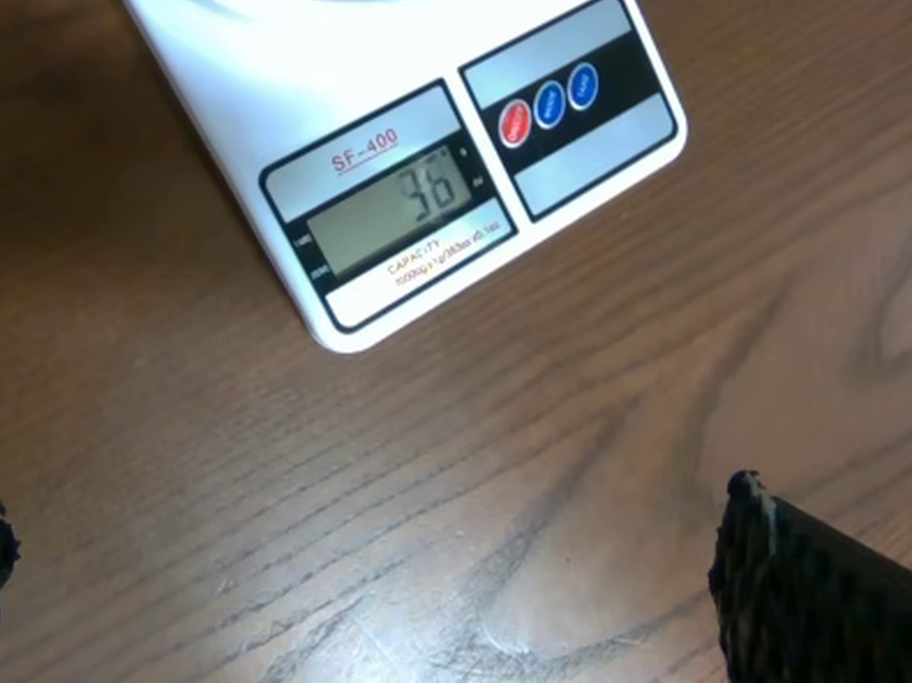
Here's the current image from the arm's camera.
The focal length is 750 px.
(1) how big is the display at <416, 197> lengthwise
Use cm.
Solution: Looks like 5 cm.
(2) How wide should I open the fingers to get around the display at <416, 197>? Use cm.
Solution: 2 cm wide.
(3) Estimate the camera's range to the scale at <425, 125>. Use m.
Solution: The depth is 0.23 m.
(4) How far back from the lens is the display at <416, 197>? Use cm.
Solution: I'd say 23 cm.
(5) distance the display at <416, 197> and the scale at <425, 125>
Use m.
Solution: Around 0.02 m, point to point.
